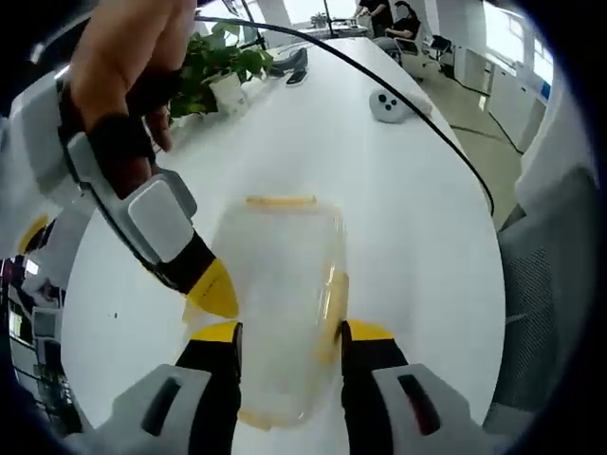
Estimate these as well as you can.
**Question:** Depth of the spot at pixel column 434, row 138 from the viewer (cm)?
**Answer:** 25.9 centimeters.

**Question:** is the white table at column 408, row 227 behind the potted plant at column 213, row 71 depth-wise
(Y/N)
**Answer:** N.

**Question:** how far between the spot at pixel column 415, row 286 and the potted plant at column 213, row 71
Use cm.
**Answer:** 57.4 centimeters.

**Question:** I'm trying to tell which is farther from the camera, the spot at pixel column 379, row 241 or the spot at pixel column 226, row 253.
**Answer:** The spot at pixel column 226, row 253.

